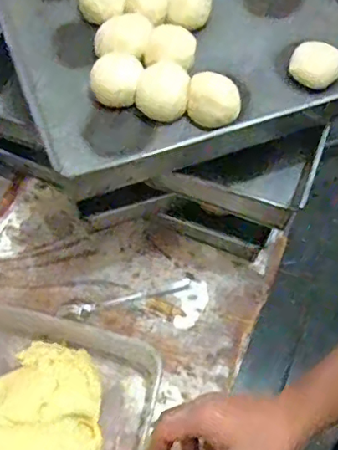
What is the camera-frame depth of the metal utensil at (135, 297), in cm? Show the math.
Edges: (64, 314), (190, 285)
Actual span across the view ~ 17.1 cm
Apparent span = sqrt((190 - 64)**2 + (314 - 285)**2) = 129 px
Focal length ~ 560 px
Distance = focal length * actual span / apparent span = 560 * 17.1 / 129 = 74.2 cm
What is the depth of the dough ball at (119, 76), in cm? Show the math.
Edges: (116, 51), (116, 108)
Actual span across the view ~ 6.6 cm
Apparent span = 108 - 51 = 57 px
Distance = focal length * actual span / apparent span = 560 * 6.6 / 57 = 64.8 cm
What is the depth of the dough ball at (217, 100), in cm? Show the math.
Edges: (212, 72), (212, 129)
Actual span across the view ~ 6.5 cm
Apparent span = 129 - 72 = 57 px
Distance = focal length * actual span / apparent span = 560 * 6.5 / 57 = 63.9 cm
